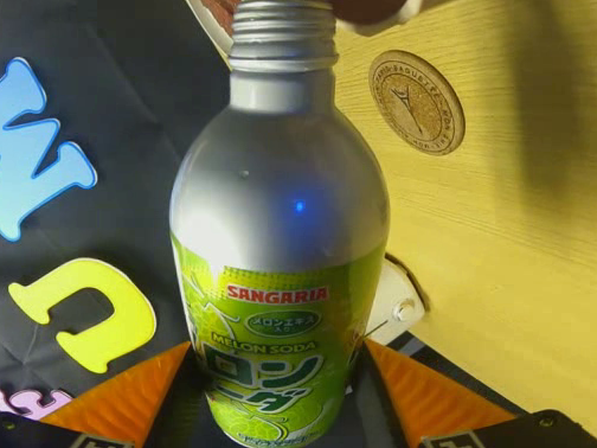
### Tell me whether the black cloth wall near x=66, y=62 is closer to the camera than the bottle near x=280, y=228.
no

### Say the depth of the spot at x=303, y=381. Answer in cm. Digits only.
11.4

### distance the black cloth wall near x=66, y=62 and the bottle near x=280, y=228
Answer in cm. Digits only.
79.4

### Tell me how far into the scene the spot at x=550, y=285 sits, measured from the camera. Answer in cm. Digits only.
27.2

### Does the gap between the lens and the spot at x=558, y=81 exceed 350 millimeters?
no

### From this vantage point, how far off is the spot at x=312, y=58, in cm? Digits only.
8.2

